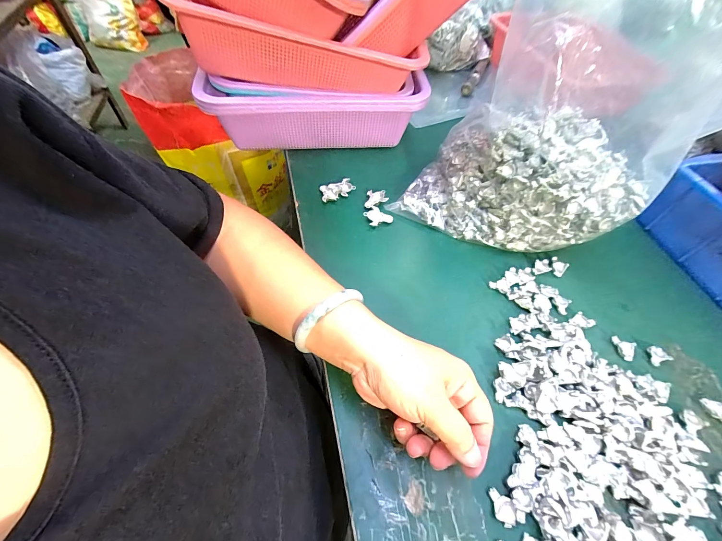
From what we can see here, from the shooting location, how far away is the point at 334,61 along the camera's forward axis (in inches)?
13.86

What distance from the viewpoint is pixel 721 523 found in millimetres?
232

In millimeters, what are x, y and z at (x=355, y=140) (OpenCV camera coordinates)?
(-7, -190, 454)

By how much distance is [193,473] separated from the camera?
14.2 centimetres

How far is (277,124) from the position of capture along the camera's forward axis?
1.321 ft

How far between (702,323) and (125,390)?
519 mm

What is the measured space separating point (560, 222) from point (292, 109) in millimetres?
331

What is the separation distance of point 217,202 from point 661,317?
0.472 metres

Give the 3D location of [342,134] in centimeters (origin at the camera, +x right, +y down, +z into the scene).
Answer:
(-2.5, -19.2, 43.9)

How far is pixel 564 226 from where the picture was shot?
0.326 meters

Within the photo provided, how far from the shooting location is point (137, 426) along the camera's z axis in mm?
132

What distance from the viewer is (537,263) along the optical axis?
36.3cm

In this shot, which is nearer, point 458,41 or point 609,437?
point 609,437

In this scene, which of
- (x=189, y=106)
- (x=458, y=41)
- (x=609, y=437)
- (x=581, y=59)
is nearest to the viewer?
(x=581, y=59)

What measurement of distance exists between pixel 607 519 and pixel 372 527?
164mm

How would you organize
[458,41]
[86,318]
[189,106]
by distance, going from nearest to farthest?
[86,318] < [458,41] < [189,106]

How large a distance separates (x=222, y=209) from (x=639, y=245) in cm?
50.5

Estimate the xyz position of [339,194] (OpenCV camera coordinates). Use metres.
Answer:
(-0.029, -0.099, 0.409)

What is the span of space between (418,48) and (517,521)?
0.484m

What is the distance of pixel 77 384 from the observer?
123 millimetres

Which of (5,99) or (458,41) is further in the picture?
(458,41)

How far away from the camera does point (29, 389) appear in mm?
116

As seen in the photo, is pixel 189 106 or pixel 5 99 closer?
pixel 5 99
